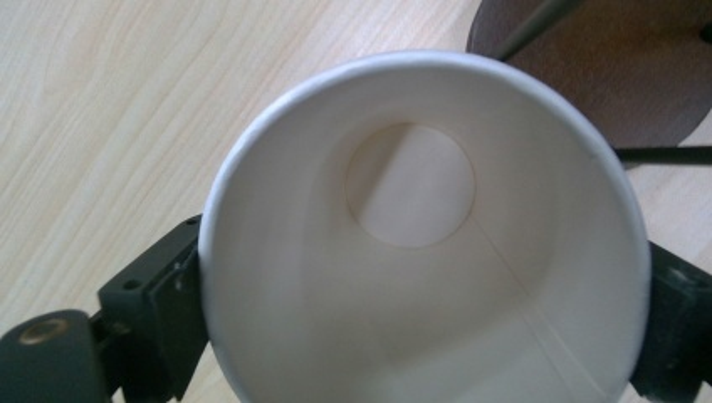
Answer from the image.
What's the camera depth reading for the cup near [420, 252]?
A) 5 cm
B) 9 cm
C) 30 cm
D) 17 cm

D)

Guess how far the spot at [605, 289] is from the lens.
A) 15 cm
B) 7 cm

B)

how far past the spot at [291, 296] is the spot at [118, 103], depth-wise
A) 16 cm
B) 9 cm

B)

Let me know the depth of the spot at [269, 259].
A) 6 cm
B) 9 cm
C) 16 cm
D) 26 cm

B)

Farther one, the spot at [256, 83] or the spot at [328, 328]?
A) the spot at [256, 83]
B) the spot at [328, 328]

A)

Where along the depth axis is the spot at [380, 172], counting from the camera?
A) 10 cm
B) 6 cm
C) 17 cm

C)

